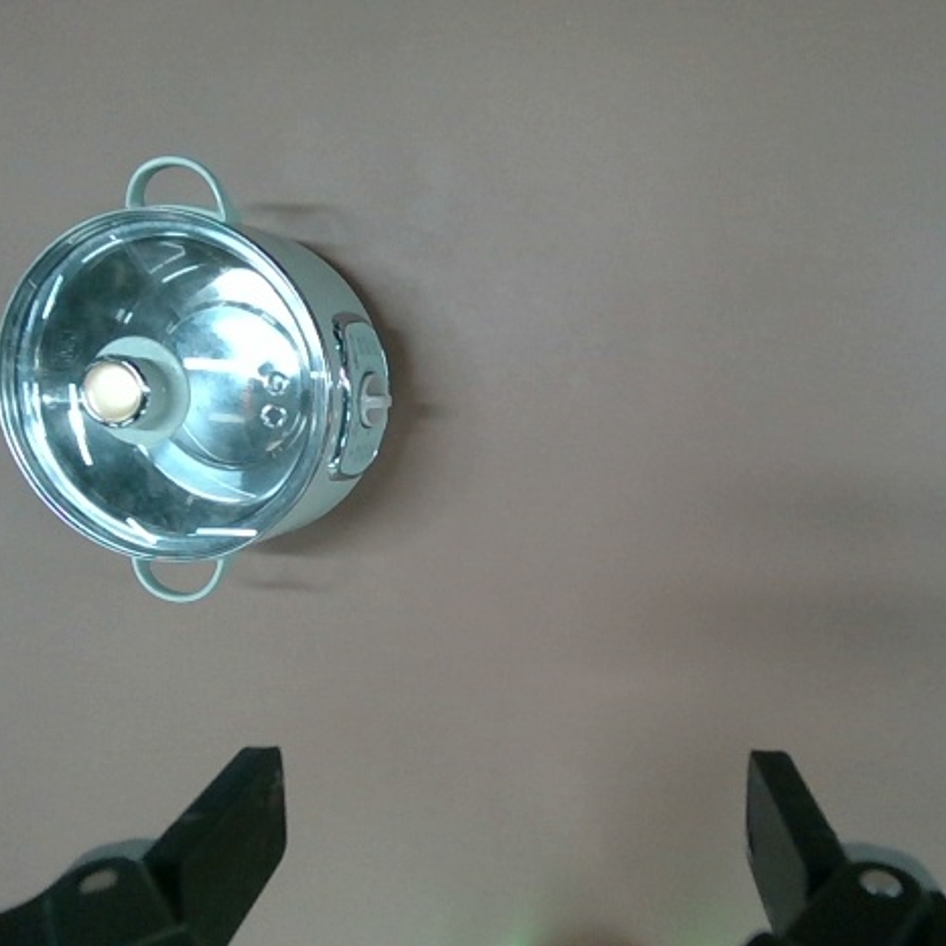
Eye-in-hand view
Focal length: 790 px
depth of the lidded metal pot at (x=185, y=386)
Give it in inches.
roughly 20.0 inches
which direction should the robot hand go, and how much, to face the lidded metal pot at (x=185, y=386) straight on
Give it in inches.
left 9.3 inches; up 4.0 inches
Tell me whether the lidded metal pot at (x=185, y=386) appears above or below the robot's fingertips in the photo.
above
